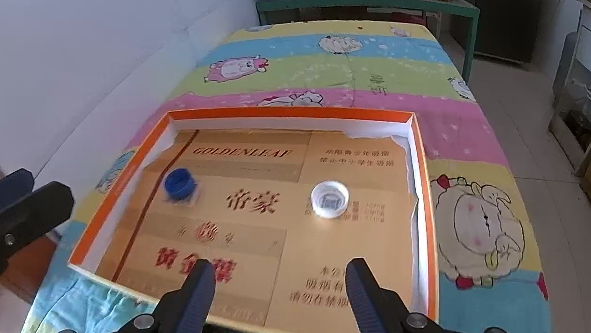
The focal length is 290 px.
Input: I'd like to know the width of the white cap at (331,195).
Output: about 3.1 centimeters
